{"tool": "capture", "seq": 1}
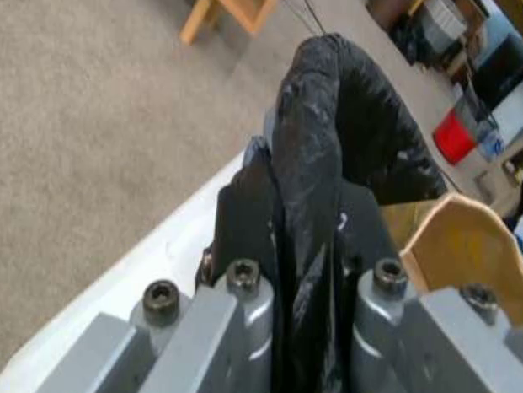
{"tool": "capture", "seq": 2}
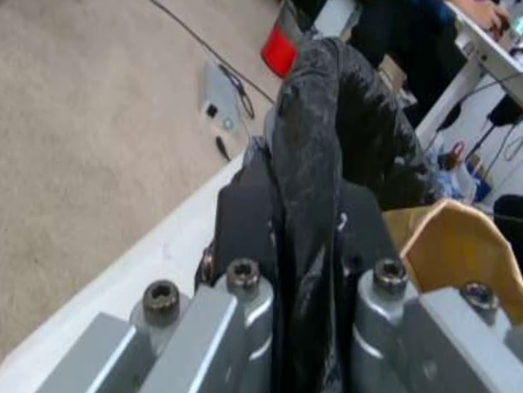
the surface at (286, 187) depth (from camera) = 0.10 m.
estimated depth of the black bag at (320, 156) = 0.10 m.
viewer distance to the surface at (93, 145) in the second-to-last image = 0.74 m.
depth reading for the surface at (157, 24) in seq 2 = 1.55 m.
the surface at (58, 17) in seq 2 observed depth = 1.12 m.
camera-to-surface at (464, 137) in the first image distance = 2.13 m.
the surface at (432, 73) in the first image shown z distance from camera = 3.15 m.
